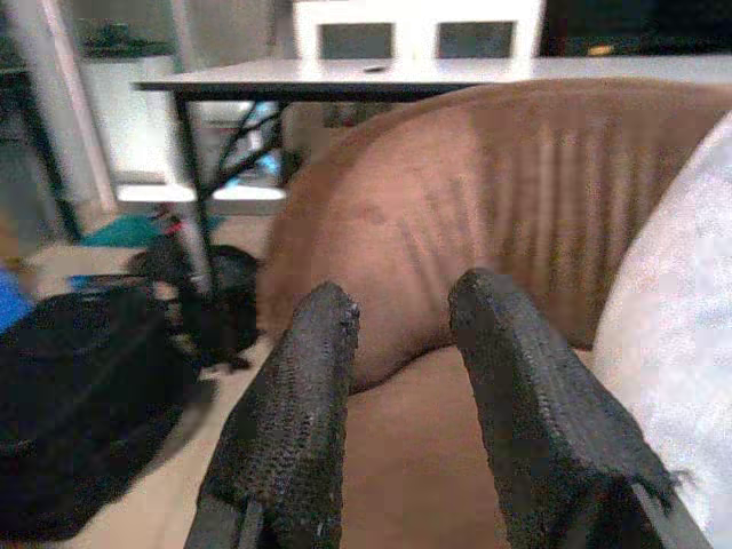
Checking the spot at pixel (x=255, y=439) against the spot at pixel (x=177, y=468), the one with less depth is the spot at pixel (x=255, y=439).
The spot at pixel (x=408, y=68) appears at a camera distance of 1.068 m.
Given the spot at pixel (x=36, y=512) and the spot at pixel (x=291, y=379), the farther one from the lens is the spot at pixel (x=36, y=512).
